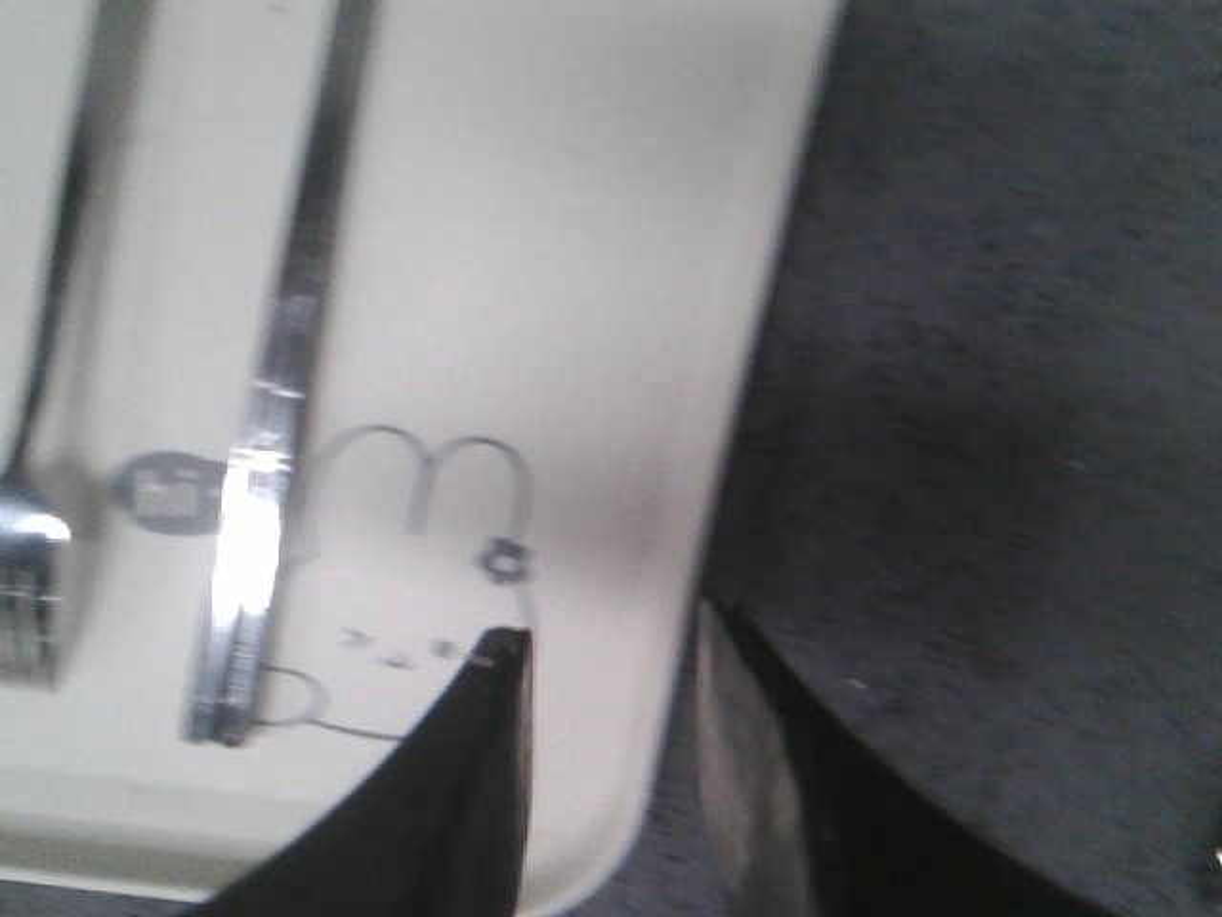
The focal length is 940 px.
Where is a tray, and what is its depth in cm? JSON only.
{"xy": [569, 176], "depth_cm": 20.4}
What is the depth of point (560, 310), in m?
0.206
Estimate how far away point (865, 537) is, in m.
0.215
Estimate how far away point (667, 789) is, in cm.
22.0
